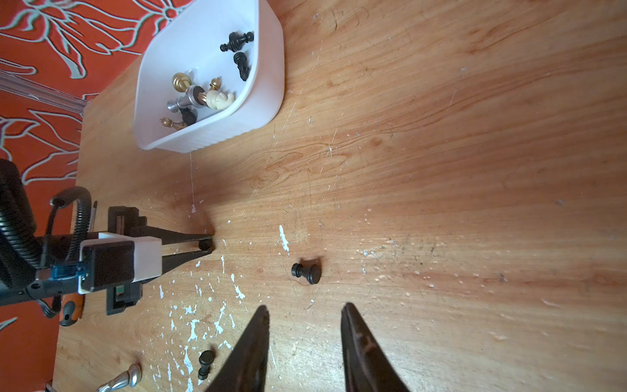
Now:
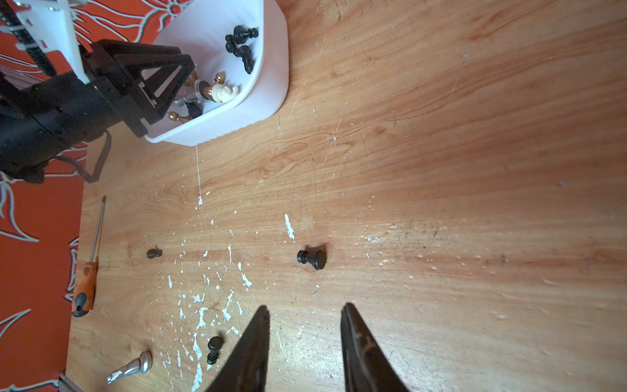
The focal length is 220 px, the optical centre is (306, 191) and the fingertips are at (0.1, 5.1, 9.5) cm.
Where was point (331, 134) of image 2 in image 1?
[327, 144]
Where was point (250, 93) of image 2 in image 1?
[245, 101]
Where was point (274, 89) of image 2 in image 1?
[269, 97]
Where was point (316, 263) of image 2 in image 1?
[311, 278]
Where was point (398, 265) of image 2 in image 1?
[394, 281]
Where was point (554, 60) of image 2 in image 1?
[551, 76]
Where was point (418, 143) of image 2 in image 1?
[415, 157]
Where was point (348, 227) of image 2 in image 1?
[343, 240]
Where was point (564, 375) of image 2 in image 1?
out of view
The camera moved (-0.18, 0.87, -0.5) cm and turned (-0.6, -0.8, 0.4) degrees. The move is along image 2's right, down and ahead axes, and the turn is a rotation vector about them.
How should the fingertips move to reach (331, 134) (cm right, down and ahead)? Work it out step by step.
Same point in image 1: (327, 144)
Lens distortion: small
Without the rotation = (327, 144) rotated by (0.6, 0.8, -0.4) degrees = (330, 141)
Shift in y = 141 - 134 = 7 px, too small to triangulate
Estimated depth ≈ 23.8 cm
Right of the camera ≈ 2.7 cm
Down from the camera ≈ -5.7 cm
From the fingertips = (right, down, depth) - fingertips = (2.7, -5.7, 23.8) - (0.1, 5.1, 9.5) = (2.6, -10.8, 14.3) cm
Between the fingers? no
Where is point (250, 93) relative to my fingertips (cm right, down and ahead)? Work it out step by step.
Same point in image 1: (245, 101)
Lens distortion: small
Without the rotation = (245, 101) rotated by (0.6, 0.8, -0.4) degrees = (247, 99)
Shift in y = 99 - 93 = 6 px, too small to triangulate
Estimated depth ≈ 22.4 cm
Right of the camera ≈ -5.7 cm
Down from the camera ≈ -9.2 cm
From the fingertips = (right, down, depth) - fingertips = (-5.7, -9.2, 22.4) - (0.1, 5.1, 9.5) = (-5.8, -14.3, 12.9) cm
Between the fingers? no
